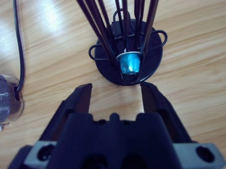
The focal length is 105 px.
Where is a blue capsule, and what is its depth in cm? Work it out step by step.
Location: (130, 63)
Opposite edges: (129, 51), (129, 74)
Size in the image = 74 - 51 = 23 px
Physical size ≈ 3.0 cm
Depth = focal length · physical size / size in the image = 105 · 3.0 / 23 = 13.7 cm
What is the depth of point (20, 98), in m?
0.201
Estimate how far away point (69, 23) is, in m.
0.199
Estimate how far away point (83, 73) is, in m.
0.189
